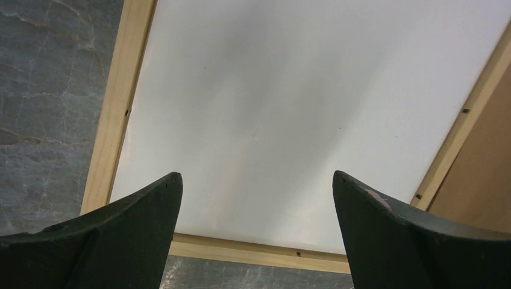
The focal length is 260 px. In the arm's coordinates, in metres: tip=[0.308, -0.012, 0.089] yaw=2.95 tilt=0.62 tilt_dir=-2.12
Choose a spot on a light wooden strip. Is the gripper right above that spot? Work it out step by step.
Light wooden strip: pixel (499, 61)
Spot straight below the gripper: (233, 139)
Offset right in the picture ≈ 0.267 m
Offset up in the picture ≈ 0.062 m
Picture right, in the arm's axes = (cos(yaw), sin(yaw)) = (cos(2.95), sin(2.95)) = (-0.982, 0.190)
Picture up, in the arm's axes = (-sin(yaw), cos(yaw)) = (-0.190, -0.982)
Move = offset right · picture right + offset up · picture up = 0.267 · (-0.982, 0.190) + 0.062 · (-0.190, -0.982) = (-0.274, -0.010) m
New position = tip + move = (0.308, -0.012) + (-0.274, -0.010) = (0.034, -0.022) m
Length of the move = √((-0.274)² + (-0.010)²) = 0.274 m
Lined up (within 0.02 m)? 0.274 ≥ 0.02, so no
